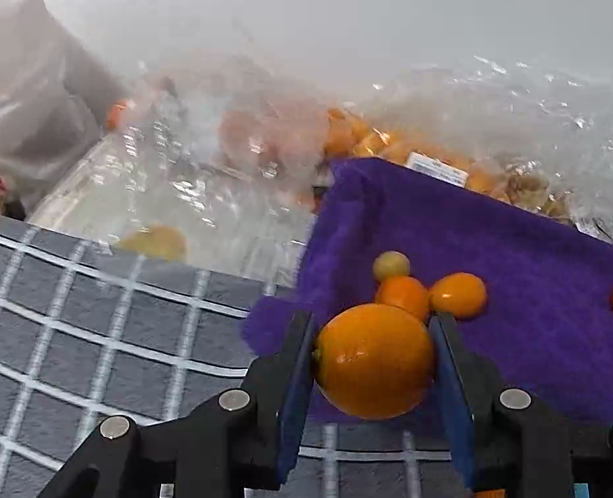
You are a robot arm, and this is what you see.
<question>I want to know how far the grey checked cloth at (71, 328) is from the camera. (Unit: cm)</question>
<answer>20.5</answer>
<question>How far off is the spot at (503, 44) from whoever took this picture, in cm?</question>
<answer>36.5</answer>
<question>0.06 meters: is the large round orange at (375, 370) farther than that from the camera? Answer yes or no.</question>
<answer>Yes.</answer>
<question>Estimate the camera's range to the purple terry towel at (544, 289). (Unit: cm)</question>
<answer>30.0</answer>
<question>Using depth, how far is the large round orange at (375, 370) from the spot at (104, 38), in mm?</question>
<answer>531</answer>
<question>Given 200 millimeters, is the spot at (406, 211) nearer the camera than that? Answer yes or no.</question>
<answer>No.</answer>
